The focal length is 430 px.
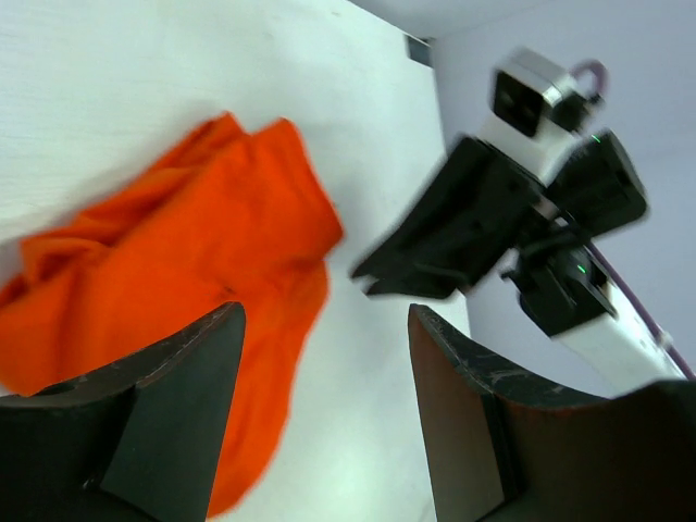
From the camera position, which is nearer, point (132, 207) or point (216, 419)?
point (216, 419)

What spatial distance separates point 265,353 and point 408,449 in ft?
1.123

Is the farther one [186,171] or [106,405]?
[186,171]

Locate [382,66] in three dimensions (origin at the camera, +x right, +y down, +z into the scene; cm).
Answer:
(5.4, -25.3, 54.2)

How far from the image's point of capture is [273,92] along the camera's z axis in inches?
14.00

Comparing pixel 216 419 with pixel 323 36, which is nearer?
pixel 216 419

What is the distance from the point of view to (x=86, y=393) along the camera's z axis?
0.071m

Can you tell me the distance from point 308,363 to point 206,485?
26.6 cm

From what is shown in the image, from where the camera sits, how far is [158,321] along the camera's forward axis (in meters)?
0.212

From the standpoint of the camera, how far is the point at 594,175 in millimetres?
308

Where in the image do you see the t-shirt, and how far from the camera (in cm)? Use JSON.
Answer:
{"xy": [196, 250], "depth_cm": 23.1}

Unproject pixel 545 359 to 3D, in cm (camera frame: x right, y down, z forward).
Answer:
(39.9, 18.3, 82.3)

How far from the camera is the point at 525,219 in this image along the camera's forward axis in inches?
10.96

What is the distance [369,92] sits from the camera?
50.4 cm

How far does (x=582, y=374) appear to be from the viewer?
797mm

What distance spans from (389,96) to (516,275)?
0.313m

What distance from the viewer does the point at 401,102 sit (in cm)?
58.9

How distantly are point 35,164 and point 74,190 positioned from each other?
0.066ft
